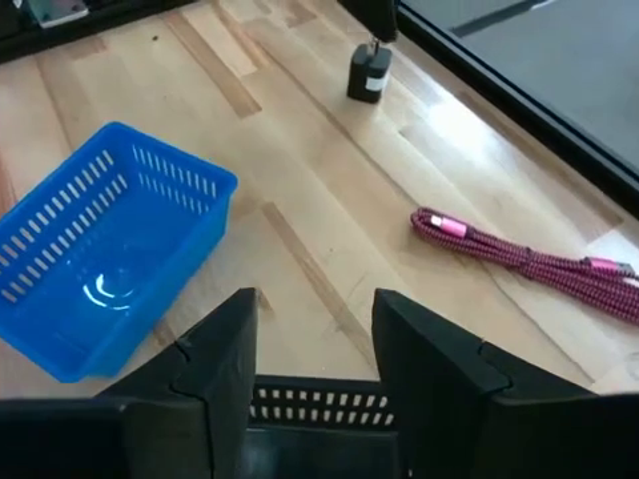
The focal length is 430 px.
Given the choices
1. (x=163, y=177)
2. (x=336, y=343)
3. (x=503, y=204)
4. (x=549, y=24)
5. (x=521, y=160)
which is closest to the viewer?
(x=336, y=343)

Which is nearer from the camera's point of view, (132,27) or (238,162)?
(238,162)

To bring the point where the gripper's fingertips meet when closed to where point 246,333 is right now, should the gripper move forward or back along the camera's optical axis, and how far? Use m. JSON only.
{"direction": "back", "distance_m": 0.027}

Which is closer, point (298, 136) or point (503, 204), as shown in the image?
point (503, 204)

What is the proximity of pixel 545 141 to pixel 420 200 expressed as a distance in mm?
129

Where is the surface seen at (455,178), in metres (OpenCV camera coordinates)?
(0.109, -0.049, 0.359)

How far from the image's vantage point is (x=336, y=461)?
0.786 feet

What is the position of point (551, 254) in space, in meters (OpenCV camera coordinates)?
(0.162, 0.011, 0.317)

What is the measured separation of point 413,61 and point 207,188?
0.265m

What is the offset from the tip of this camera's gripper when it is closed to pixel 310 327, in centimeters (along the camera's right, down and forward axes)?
(-0.7, 4.0, 17.5)

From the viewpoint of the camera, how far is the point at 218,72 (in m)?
0.420

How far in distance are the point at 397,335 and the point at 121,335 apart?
185 mm

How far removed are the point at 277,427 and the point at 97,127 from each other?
0.301m

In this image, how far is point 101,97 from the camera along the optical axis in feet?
1.294

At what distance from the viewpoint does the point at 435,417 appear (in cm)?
7.7

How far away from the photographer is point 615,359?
0.285 meters

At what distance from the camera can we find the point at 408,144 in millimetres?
378

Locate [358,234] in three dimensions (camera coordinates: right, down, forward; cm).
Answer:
(2.8, -0.4, 32.6)

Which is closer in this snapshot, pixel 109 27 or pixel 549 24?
pixel 109 27

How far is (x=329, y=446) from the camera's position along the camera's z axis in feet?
0.796

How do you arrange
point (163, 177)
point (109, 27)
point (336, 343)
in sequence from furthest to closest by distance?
point (109, 27) > point (163, 177) > point (336, 343)

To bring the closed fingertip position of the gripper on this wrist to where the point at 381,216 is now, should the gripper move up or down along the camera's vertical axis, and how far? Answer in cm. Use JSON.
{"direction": "up", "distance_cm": 3.5}

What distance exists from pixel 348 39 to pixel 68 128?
0.291 metres

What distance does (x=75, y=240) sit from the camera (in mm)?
300

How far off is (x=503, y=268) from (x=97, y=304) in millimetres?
283

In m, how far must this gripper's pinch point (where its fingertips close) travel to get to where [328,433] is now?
0.164

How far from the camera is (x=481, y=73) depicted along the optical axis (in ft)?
1.341
